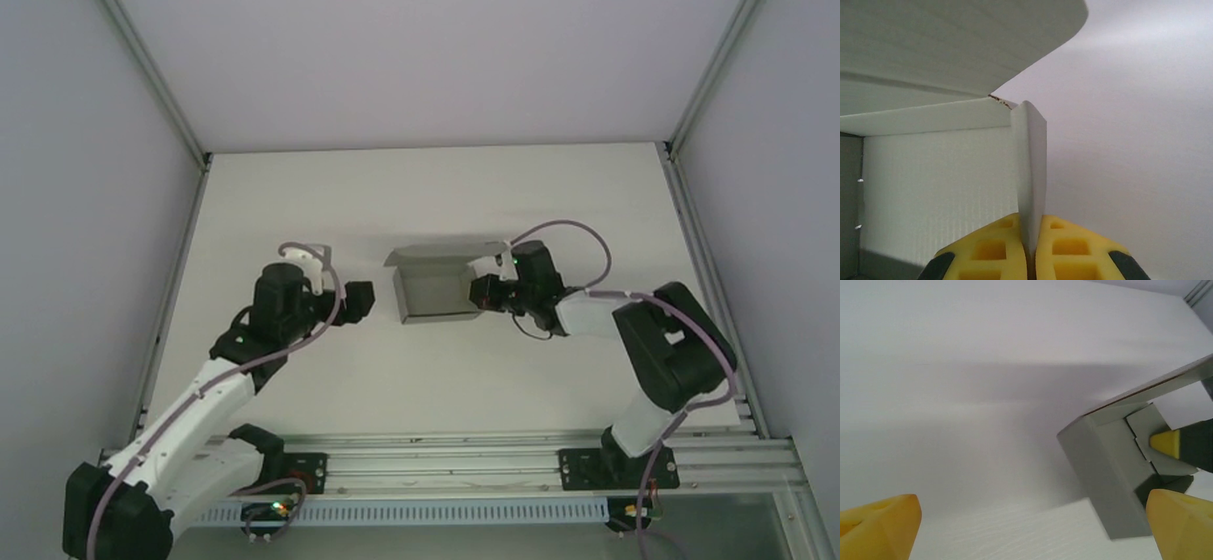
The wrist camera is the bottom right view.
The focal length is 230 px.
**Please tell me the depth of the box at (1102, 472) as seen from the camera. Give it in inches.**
It's 7.4 inches away.

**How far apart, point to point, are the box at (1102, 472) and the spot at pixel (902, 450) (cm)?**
It comes to 19.9 centimetres.

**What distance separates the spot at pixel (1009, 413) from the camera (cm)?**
It's roughly 30.2 centimetres from the lens.

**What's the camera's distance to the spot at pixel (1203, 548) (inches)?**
Its depth is about 2.5 inches.

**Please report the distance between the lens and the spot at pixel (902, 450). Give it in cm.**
23.8 centimetres or so.

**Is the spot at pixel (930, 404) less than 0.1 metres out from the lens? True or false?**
False

